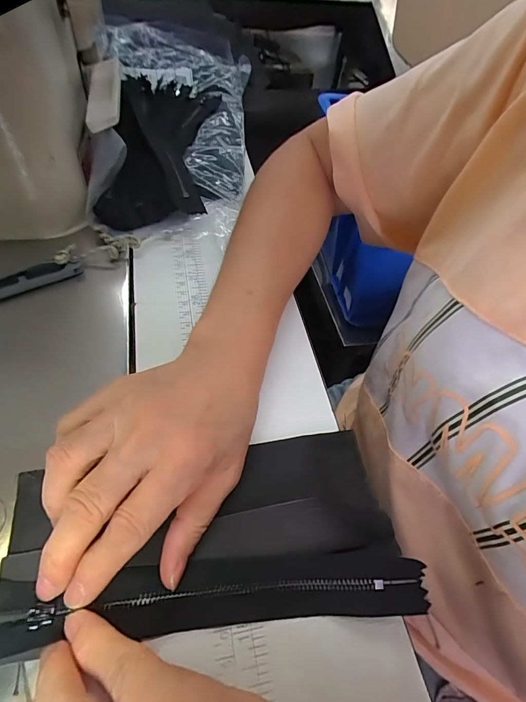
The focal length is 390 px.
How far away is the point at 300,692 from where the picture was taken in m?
0.167

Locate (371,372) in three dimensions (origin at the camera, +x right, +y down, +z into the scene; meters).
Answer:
(0.089, 0.018, 0.324)

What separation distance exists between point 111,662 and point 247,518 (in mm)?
79

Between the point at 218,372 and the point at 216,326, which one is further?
the point at 216,326

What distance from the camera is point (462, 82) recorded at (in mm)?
221

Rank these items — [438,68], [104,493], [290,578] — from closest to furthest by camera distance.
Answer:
[104,493] → [290,578] → [438,68]

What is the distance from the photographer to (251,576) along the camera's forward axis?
18.4 cm

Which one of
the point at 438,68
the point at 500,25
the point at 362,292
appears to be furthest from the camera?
the point at 362,292

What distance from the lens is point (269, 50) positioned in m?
1.999

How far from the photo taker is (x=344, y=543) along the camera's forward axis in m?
0.191

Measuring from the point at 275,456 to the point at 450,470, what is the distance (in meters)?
0.096

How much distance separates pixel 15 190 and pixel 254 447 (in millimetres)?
248

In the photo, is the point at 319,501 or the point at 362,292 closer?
the point at 319,501

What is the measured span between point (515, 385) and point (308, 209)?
184mm

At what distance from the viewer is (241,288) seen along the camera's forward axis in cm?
24.4

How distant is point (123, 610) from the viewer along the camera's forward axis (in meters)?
0.172

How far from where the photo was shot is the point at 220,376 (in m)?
0.206

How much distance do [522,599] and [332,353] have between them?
0.446m

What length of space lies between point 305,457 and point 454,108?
0.218 meters

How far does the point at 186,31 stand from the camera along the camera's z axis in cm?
43.6

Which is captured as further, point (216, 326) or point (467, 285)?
point (216, 326)

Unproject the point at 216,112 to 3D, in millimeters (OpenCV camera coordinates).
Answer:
(-49, -250, 411)

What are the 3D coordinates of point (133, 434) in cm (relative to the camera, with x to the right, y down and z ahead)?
(-5.6, 3.6, 17.1)
